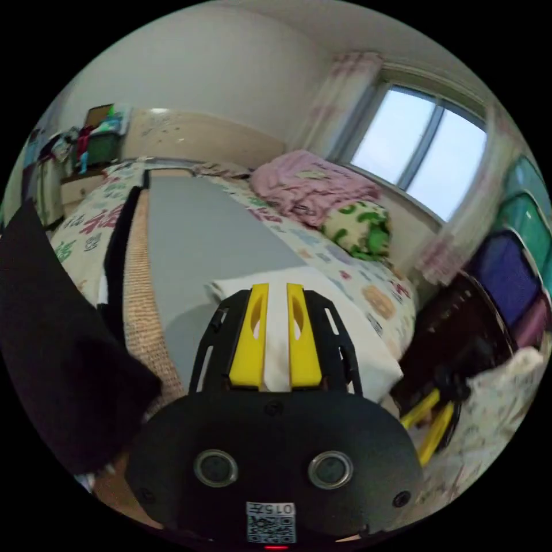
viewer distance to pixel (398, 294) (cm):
89.9
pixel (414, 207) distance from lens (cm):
120.7
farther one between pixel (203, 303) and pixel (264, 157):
pixel (264, 157)
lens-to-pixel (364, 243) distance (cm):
112.8
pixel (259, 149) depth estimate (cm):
203.0
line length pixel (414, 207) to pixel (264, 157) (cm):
226.6
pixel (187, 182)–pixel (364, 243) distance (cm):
147.1
